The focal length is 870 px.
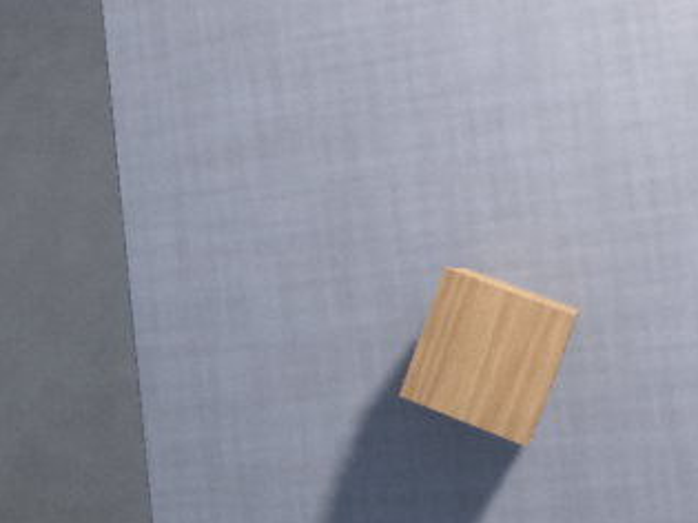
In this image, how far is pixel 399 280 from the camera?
1.176ft

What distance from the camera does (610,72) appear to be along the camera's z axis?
13.19 inches

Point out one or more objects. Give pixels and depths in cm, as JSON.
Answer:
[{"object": "block", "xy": [488, 353], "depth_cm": 29.9}]

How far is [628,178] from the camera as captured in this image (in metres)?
0.332

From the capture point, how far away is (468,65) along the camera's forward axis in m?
0.352

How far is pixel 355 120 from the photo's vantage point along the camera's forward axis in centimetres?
36.5

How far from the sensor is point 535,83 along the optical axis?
1.127ft
